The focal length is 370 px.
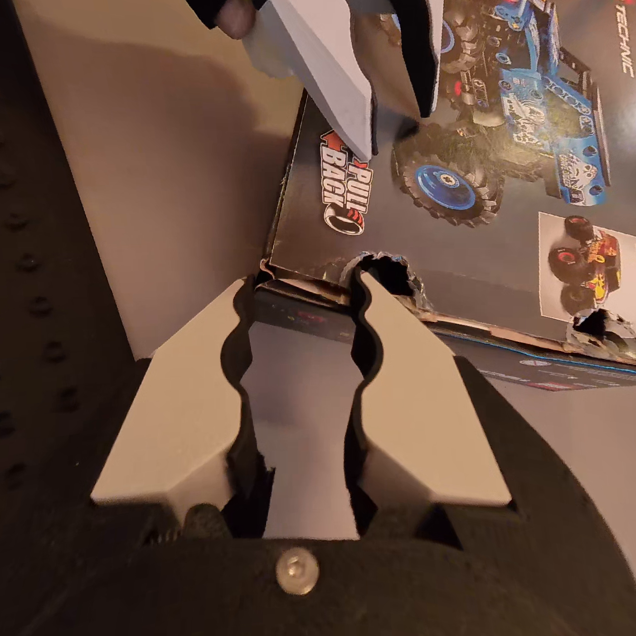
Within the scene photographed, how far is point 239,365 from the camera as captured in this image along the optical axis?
0.339 feet

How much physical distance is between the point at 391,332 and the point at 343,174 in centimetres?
8.2

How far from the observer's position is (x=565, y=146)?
19.0cm

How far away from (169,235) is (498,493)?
18.8 centimetres

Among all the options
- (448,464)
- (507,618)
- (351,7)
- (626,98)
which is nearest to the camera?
(507,618)

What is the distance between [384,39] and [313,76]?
8.1 cm

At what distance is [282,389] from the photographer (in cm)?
18.9

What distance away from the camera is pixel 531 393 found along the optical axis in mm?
226

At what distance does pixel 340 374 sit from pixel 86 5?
0.902 feet

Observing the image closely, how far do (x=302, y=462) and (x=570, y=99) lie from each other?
0.776ft

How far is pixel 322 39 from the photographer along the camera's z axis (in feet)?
0.396

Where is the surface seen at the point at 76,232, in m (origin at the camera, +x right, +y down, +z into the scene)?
(-0.119, -0.041, 0.173)

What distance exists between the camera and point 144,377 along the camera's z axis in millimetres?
84

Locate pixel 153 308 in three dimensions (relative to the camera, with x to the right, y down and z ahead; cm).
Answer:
(-8.5, -0.4, 18.3)

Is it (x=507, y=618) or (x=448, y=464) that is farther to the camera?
(x=448, y=464)

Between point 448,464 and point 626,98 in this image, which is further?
point 626,98

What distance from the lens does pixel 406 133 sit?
0.168 metres

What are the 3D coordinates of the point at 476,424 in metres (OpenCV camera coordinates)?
(0.032, 0.022, 0.077)

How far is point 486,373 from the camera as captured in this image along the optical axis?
205mm

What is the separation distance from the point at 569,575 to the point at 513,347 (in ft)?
0.362

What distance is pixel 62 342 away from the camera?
0.152 m

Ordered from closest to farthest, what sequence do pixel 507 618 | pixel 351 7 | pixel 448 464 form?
pixel 507 618 < pixel 448 464 < pixel 351 7
